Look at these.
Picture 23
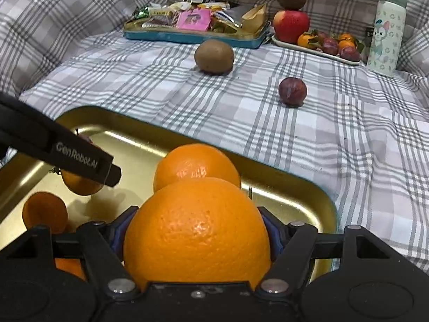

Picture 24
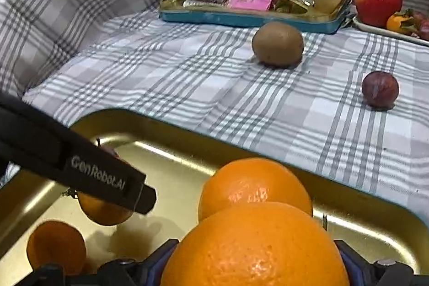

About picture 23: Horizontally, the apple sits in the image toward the right.
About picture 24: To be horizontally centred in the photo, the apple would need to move left.
